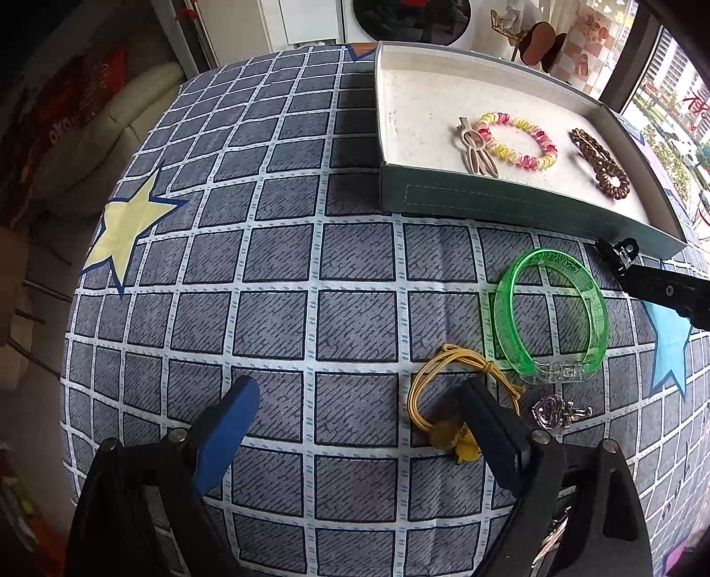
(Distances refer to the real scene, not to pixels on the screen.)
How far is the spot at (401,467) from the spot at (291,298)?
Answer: about 9.5cm
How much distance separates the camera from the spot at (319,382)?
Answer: about 11.9cm
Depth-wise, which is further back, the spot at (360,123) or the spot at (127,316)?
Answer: the spot at (360,123)
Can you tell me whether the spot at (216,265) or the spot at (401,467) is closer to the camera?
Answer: the spot at (401,467)
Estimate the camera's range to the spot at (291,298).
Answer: about 13.2cm
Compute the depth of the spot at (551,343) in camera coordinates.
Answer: about 11.8cm
